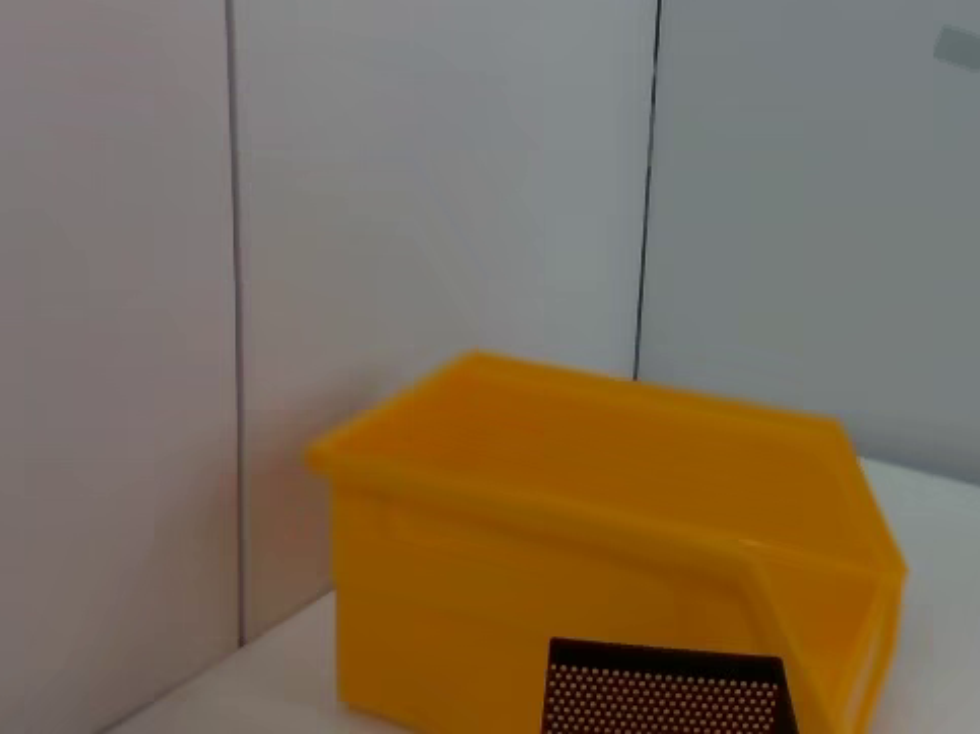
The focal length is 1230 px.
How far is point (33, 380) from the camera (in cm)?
43.5
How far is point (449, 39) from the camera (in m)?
0.604
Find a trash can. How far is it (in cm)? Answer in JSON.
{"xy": [605, 520], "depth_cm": 43.8}
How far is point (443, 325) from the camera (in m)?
0.646
